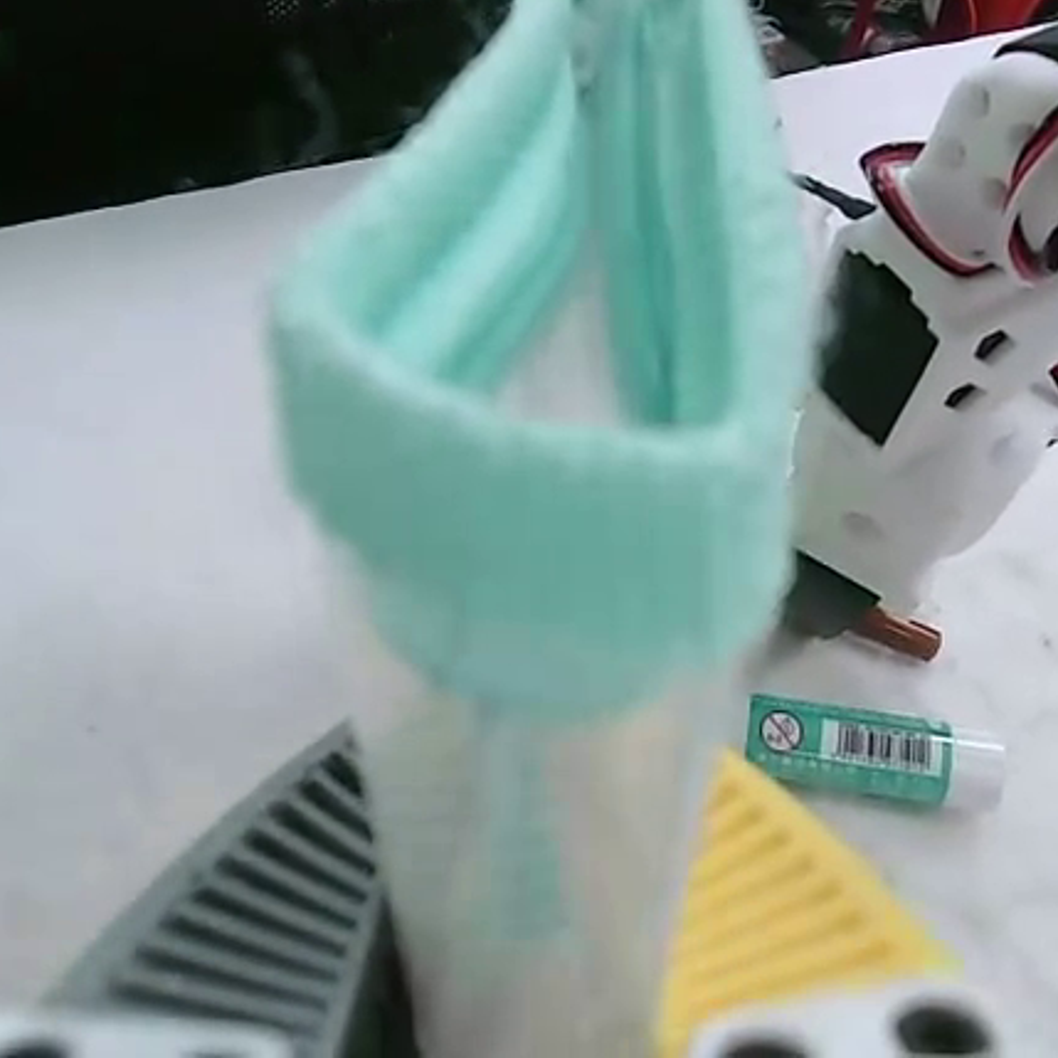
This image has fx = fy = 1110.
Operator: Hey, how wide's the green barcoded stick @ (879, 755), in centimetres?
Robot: 2.0 centimetres, roughly.
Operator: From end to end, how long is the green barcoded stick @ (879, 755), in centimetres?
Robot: Roughly 6.3 centimetres.
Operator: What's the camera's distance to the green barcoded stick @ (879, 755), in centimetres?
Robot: Maybe 26.3 centimetres.
